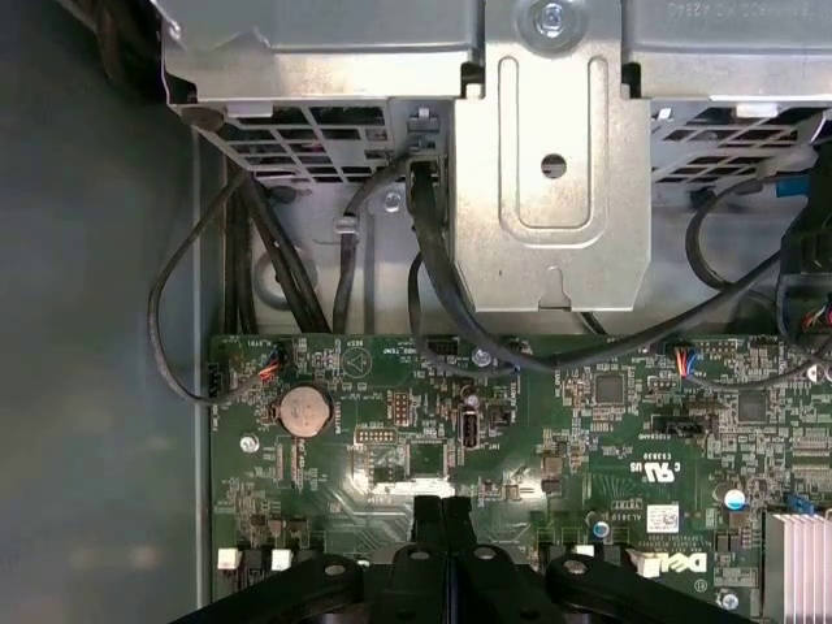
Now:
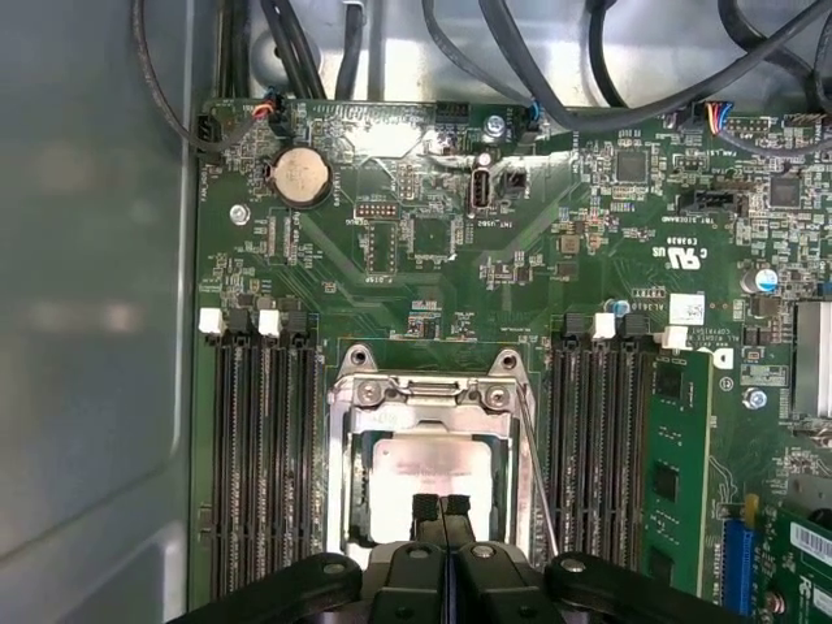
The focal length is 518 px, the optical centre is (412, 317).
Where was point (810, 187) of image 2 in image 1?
[775, 403]
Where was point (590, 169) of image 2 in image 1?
[571, 393]
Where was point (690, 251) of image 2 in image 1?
[665, 465]
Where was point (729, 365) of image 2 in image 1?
[703, 569]
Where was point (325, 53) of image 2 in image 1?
[322, 271]
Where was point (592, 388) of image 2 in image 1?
hidden
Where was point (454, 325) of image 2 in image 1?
hidden
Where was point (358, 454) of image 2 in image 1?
out of view
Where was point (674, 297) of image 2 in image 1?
[650, 507]
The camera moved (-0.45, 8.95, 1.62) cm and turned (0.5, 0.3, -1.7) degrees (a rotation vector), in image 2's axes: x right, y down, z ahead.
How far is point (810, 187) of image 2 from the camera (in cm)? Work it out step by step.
In image 1: (775, 403)
Lens distortion: small
With the camera's turn undone = (775, 403) rotated by (-0.5, -0.3, 1.7) degrees = (769, 418)
Shift in y = 418 - 187 = 231 px
Pixels from centre = 418 - 317 = 101 px
Depth = (focal length · move down - pixels from centre · move ahead) / shift = (518 · 8.95 - 101 · 1.62) / 231 = (4636.1 - 163.62) / 231 = 4472.48 / 231 = 19.4 cm
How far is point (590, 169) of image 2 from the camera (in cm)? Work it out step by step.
In image 1: (571, 393)
Lens distortion: small
With the camera's turn undone = (571, 393) rotated by (-0.5, -0.3, 1.7) degrees = (566, 402)
Shift in y = 402 - 169 = 233 px
Pixels from centre = 402 - 317 = 85 px
Depth = (focal length · move down - pixels from centre · move ahead) / shift = (518 · 8.95 - 85 · 1.62) / 233 = (4636.1 - 137.7) / 233 = 4498.4 / 233 = 19.3 cm
